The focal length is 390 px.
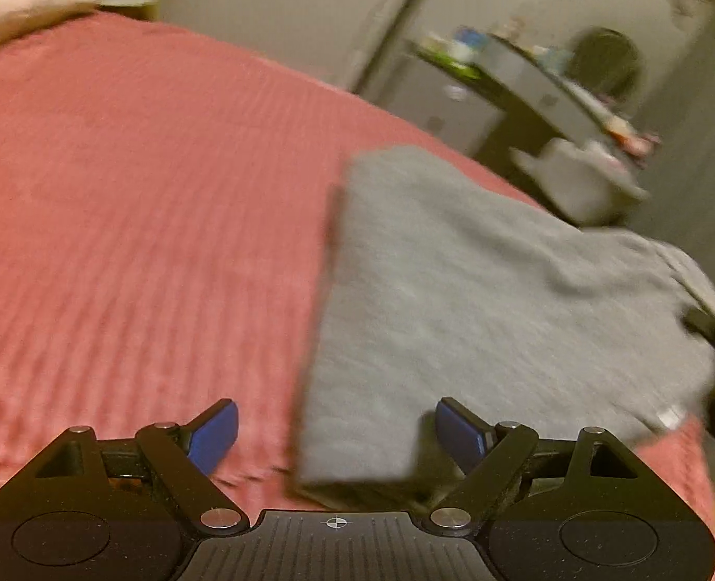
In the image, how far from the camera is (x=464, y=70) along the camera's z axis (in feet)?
4.590

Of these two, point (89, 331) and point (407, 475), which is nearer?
point (407, 475)

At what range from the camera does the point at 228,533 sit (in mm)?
55

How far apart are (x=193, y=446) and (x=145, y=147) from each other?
10.76 inches

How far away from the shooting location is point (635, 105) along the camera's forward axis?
1513 millimetres

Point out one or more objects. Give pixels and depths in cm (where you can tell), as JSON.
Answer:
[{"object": "grey pants", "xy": [491, 305]}, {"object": "pink bedspread", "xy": [99, 227], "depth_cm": 20.7}]

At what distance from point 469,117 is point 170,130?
53.92 inches

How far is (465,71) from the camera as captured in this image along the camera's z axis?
139.7cm

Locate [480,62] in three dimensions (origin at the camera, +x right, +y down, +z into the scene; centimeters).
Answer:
(53.6, -98.5, 143.0)

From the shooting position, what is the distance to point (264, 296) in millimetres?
239

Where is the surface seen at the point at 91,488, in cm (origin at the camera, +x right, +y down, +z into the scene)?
(-5.2, 3.8, 5.6)

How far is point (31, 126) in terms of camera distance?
0.739 ft

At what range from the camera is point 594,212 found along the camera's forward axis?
1.348 metres

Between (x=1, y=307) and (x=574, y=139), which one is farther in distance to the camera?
(x=574, y=139)

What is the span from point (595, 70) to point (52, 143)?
2106 millimetres

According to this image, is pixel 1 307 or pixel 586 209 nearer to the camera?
pixel 1 307

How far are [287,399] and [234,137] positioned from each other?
0.257 metres

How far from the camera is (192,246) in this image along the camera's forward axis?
0.771 feet
